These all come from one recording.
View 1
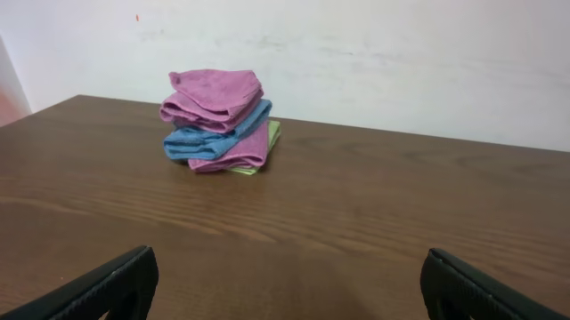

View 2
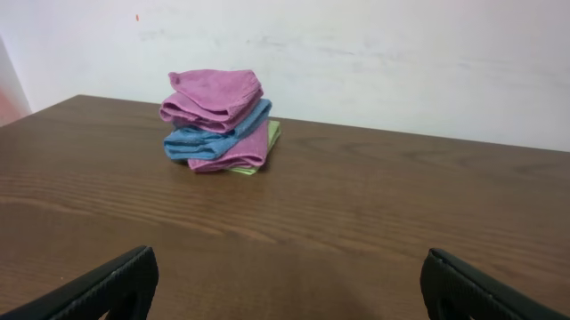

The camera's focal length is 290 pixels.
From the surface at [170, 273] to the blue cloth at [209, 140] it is 18.0cm.
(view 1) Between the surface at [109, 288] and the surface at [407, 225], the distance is 35.4cm.
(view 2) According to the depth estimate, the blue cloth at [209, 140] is 39.6cm from the camera.
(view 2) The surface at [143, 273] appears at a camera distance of 8.7cm.
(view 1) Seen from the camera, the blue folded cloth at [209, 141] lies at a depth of 39.6cm.
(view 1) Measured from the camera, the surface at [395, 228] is 35.5cm away.
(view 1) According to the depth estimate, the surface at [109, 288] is 7.1cm from the camera.
